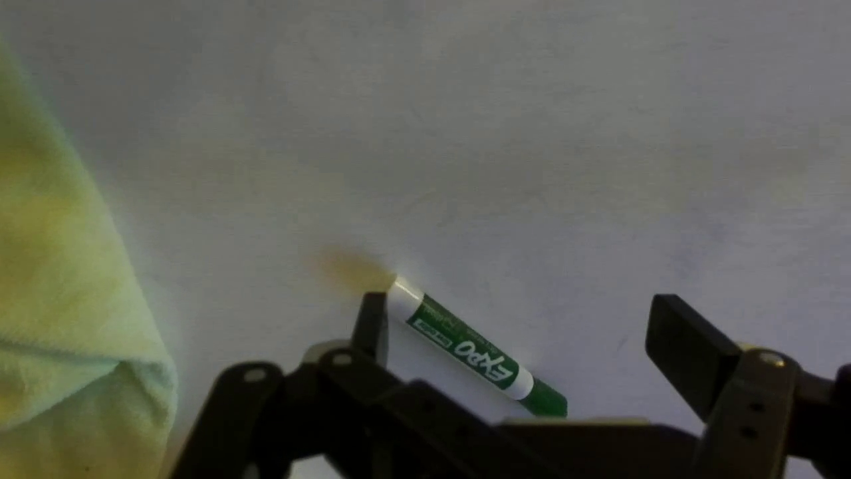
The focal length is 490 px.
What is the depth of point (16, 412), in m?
0.19
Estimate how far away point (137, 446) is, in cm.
23.8
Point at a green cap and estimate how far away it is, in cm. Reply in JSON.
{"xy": [545, 403], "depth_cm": 25.7}
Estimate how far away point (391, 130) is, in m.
0.23
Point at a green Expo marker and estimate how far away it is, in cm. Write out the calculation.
Location: (412, 308)
Endpoints: (467, 366), (485, 339)
Span in pixels = √((485 - 467)² + (366 - 339)²) = 32 px
Actual span ≈ 1.6 cm
Distance = focal length × actual span / span in pixels = 490 × 1.6 / 32 = 24.5 cm
